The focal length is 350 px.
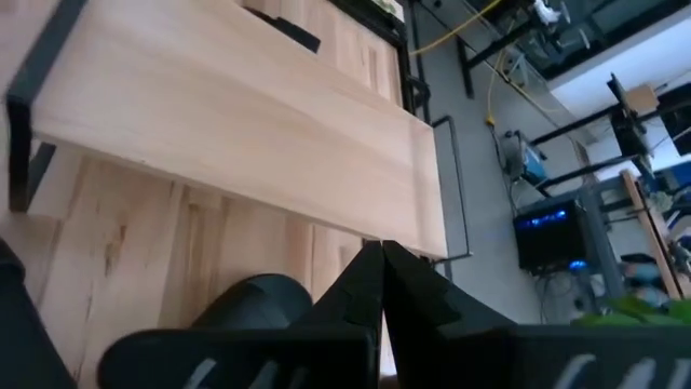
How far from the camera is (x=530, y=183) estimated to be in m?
3.273

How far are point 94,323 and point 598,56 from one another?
564.0 centimetres

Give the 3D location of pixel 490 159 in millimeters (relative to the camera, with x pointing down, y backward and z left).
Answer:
(-322, -3083, -1232)

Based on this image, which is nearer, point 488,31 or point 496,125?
point 496,125

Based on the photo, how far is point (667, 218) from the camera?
2.783 metres

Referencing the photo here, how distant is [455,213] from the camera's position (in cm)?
243.4

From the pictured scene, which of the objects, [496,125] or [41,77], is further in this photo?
[496,125]

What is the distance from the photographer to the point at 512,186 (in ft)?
10.416

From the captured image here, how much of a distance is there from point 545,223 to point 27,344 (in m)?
3.138

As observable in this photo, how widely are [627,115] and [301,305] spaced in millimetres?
3218

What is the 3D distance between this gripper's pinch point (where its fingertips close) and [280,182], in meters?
0.205

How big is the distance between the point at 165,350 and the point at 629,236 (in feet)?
12.932

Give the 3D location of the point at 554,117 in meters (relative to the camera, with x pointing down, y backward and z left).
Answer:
(-1.051, -4.640, -2.715)

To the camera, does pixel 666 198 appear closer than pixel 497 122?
Yes

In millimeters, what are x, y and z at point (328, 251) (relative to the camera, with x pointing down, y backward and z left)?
(78, -494, 32)

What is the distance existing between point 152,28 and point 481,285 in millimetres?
2404

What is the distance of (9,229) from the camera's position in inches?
11.24

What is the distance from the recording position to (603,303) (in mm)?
2897

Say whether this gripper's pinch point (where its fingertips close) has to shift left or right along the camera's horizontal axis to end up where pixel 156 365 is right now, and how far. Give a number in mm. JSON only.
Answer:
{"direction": "left", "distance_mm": 31}

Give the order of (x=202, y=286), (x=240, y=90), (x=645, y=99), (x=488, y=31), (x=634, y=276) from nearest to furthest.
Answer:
(x=240, y=90), (x=202, y=286), (x=645, y=99), (x=634, y=276), (x=488, y=31)

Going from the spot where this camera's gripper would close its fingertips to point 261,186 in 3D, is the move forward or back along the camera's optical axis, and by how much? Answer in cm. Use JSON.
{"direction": "forward", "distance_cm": 17.7}

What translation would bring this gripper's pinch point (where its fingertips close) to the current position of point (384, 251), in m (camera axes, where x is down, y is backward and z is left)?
(-0.003, 0.014, 0.001)

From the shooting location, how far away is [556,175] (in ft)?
11.972

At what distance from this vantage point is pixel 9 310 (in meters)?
0.235

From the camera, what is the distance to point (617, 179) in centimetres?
276.9

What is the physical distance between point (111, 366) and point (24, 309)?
0.970ft

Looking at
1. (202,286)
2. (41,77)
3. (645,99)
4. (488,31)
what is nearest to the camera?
(41,77)
